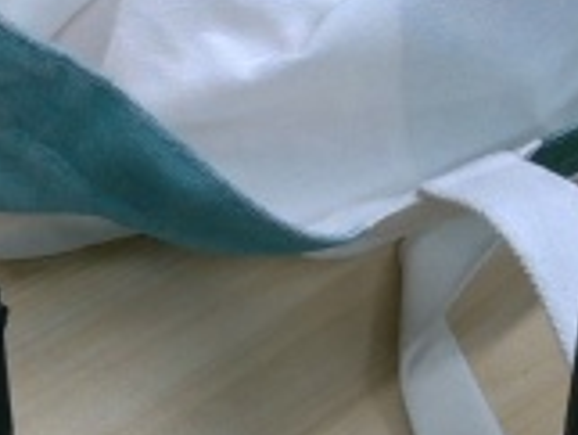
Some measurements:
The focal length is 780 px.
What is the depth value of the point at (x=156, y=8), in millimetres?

Approximately 188 mm.

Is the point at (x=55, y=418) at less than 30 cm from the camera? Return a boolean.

True

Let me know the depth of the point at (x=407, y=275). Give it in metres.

Approximately 0.21 m.

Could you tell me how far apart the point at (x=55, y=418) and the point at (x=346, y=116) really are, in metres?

Approximately 0.10 m.

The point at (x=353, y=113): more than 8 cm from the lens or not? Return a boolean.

True

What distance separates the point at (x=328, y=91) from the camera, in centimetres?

Approximately 19 cm.

